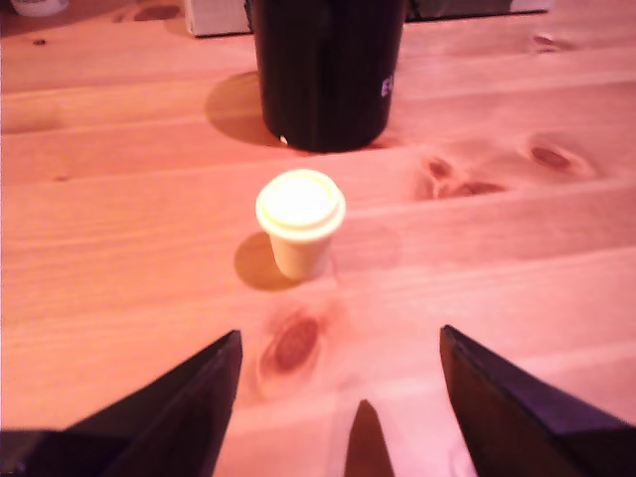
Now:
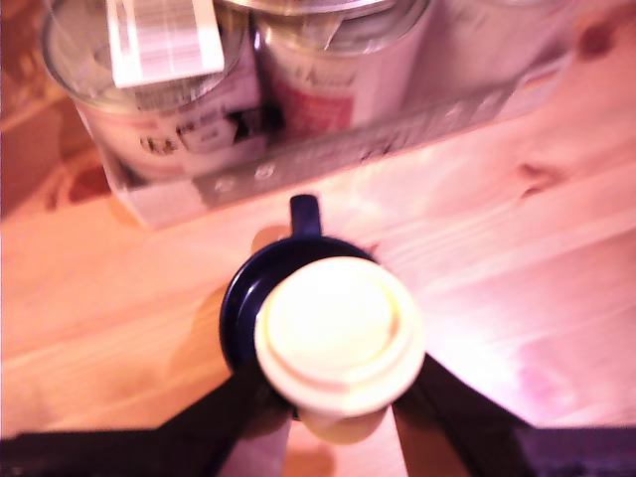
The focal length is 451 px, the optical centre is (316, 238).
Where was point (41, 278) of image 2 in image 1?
[90, 52]
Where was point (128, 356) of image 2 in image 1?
[147, 100]
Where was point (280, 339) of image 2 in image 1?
moved
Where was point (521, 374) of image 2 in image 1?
[534, 151]
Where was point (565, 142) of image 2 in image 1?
[576, 30]
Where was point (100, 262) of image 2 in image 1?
[144, 49]
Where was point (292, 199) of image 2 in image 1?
out of view
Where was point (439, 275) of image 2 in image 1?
[454, 86]
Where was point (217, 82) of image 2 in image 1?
out of view
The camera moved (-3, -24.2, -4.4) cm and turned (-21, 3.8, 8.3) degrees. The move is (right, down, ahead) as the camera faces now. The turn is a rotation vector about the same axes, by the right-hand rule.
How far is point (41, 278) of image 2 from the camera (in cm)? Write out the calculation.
In image 1: (90, 52)
Lens distortion: small
Corrected for the turn = (90, 52) rotated by (21, -3.8, -8.3) degrees = (-61, -150)
Disparity in y = -150 − 278 = -428 px
Pixels from centre = -150 − 238 = -388 px
Depth = (focal length × move down − pixels from centre × move ahead) / disparity = (451 × (-24.2) − (-388) × (-4.4)) / (-428) = (-10914.2 − 1707.2) / (-428) = -12621.4 / (-428) = 29.5 cm
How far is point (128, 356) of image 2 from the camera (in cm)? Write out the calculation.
In image 1: (147, 100)
Lens distortion: small
Corrected for the turn = (147, 100) rotated by (21, -3.8, -8.3) degrees = (36, -85)
Disparity in y = -85 − 356 = -441 px
Pixels from centre = -85 − 238 = -323 px
Depth = (focal length × move down − pixels from centre × move ahead) / disparity = (451 × (-24.2) − (-323) × (-4.4)) / (-441) = (-10914.2 − 1421.2) / (-441) = -12335.4 / (-441) = 28.0 cm
